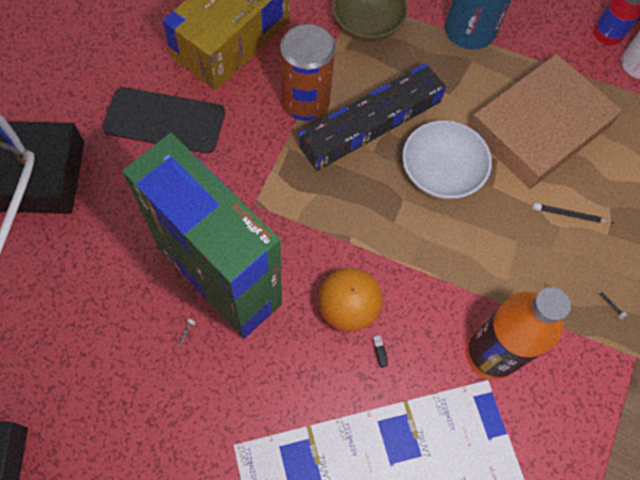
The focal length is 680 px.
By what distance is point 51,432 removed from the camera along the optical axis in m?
0.743

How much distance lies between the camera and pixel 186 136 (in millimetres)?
885

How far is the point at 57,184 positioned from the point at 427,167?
466mm

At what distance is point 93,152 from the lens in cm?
87.9

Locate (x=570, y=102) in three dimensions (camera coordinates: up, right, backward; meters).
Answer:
(0.177, 0.320, -0.894)

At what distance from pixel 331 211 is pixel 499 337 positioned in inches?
10.84

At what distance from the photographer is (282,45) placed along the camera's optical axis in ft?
2.654

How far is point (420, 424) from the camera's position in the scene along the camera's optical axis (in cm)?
76.6

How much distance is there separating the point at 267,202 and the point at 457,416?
0.342 metres

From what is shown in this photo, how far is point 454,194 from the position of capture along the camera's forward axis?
866mm

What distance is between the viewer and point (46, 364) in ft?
2.530

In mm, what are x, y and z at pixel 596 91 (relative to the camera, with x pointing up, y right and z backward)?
(192, 357, -902)

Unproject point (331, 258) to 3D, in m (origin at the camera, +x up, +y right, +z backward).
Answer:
(-0.022, 0.014, -0.838)

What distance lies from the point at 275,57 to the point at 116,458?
22.20 inches

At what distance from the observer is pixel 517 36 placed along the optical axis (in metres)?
0.978

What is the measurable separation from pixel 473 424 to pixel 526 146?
1.139 feet

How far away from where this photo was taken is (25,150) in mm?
803
